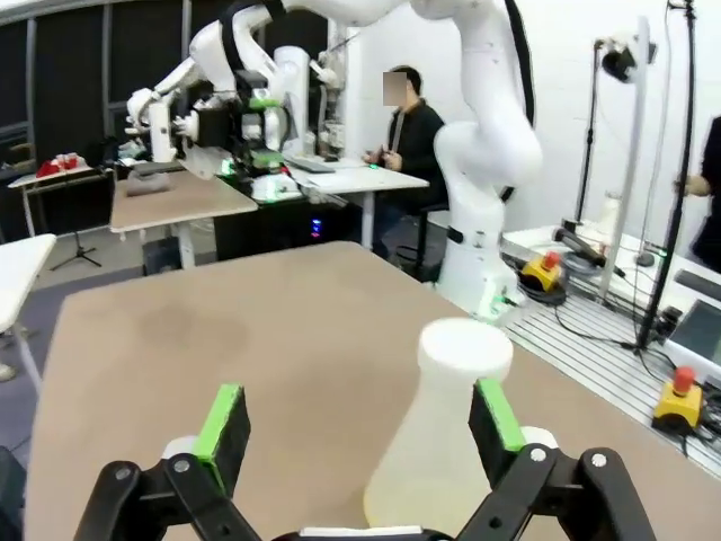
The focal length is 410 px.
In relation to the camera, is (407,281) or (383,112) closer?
(407,281)

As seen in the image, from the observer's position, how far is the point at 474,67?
64.2 centimetres

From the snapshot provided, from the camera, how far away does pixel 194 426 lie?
14.28 inches

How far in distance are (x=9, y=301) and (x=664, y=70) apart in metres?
2.975

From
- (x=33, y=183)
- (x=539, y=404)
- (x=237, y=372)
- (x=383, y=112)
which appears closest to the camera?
(x=539, y=404)

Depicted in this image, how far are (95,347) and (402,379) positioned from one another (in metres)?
0.415

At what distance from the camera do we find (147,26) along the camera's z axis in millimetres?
3002

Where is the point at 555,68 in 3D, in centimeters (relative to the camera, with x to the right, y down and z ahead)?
(138.6, -147.2, 236.3)

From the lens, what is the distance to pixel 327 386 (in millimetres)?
434

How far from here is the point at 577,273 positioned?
968 mm

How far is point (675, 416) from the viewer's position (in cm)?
47.7

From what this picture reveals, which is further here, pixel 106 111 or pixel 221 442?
pixel 106 111

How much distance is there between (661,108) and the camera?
1.756 meters

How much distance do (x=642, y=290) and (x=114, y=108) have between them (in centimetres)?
417.4

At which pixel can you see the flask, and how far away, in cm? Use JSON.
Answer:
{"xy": [434, 450], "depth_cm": 21.7}

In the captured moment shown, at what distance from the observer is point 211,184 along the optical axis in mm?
2032

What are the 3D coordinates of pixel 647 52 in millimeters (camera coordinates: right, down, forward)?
(620, -484, 617)

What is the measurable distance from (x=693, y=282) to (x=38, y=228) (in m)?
4.725
